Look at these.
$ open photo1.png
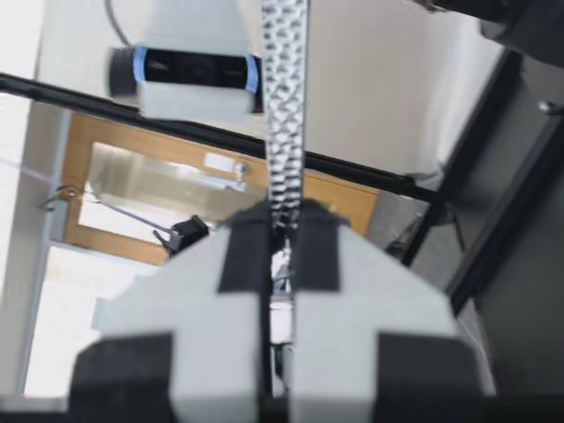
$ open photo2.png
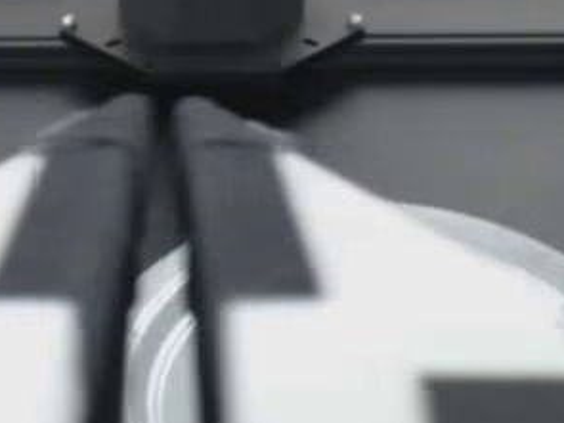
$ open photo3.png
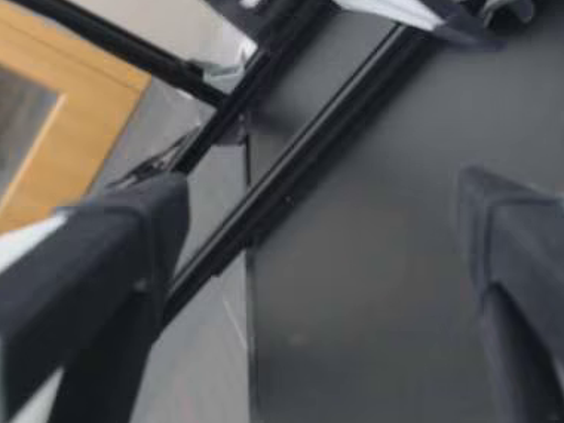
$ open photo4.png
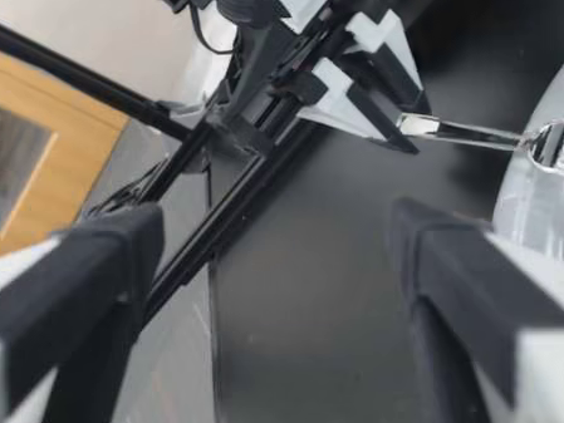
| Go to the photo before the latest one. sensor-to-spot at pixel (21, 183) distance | 168.4 inches |
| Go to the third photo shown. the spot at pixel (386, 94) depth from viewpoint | 25.5 inches |
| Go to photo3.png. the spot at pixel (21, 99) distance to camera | 168.3 inches |
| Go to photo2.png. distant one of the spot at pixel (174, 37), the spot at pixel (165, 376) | The spot at pixel (174, 37) |
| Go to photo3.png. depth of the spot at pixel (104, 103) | 163.5 inches |
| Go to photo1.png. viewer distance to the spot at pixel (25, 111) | 126.7 inches |
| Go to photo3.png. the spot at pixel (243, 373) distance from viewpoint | 25.8 inches |
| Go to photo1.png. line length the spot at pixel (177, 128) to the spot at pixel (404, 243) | 15.2 inches |
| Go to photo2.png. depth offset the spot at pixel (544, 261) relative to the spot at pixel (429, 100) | -5.7 inches |
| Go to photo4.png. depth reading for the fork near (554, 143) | 16.0 inches |
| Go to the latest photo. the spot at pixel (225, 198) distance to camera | 28.6 inches |
